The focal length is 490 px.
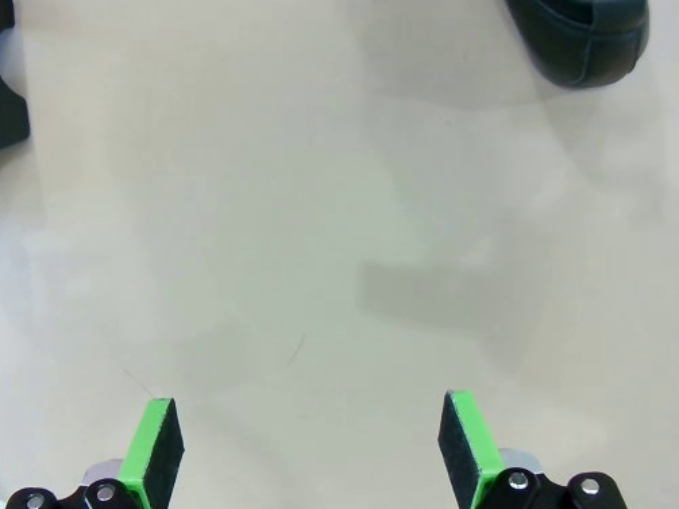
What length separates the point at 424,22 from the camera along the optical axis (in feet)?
0.87

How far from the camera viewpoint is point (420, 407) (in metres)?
0.30

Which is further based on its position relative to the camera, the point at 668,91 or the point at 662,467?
the point at 662,467

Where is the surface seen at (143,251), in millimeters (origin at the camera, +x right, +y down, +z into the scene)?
(-145, -2, 345)

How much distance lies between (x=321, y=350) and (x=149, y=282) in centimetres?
14.1

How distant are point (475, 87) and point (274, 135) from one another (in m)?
0.13

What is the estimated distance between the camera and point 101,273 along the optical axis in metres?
0.36

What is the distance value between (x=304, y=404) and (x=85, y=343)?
204mm

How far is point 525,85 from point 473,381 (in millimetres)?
179

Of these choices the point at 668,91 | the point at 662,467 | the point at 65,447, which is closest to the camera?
the point at 668,91

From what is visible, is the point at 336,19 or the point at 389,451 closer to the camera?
the point at 336,19

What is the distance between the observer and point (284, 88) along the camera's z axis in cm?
29.5

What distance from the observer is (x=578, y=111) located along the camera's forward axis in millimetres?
249

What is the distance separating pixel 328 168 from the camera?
0.970ft

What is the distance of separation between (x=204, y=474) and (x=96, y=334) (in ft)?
0.49

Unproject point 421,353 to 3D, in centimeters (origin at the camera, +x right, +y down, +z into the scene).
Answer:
(5.1, 6.1, 29.7)

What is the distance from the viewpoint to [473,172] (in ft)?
0.89

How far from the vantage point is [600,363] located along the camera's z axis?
0.27m

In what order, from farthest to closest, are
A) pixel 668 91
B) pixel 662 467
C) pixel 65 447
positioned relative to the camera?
1. pixel 65 447
2. pixel 662 467
3. pixel 668 91

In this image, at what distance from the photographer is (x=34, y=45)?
35.0 centimetres

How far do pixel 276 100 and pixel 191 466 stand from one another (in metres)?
0.29

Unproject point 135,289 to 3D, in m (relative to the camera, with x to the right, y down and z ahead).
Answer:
(-0.156, 0.027, 0.353)

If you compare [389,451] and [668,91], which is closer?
[668,91]
